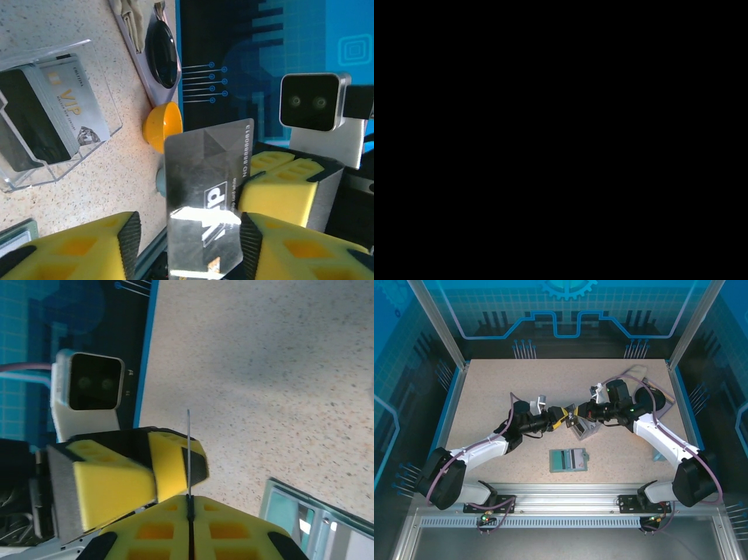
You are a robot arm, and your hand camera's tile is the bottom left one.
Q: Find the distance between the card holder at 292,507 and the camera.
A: 26.9 cm
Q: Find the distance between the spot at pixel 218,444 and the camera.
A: 39.8 cm
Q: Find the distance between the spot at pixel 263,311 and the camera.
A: 32.7 cm
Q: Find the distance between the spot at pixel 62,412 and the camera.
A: 17.3 cm
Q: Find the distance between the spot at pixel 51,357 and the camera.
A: 60.6 cm
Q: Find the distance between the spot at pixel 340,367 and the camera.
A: 24.0 cm
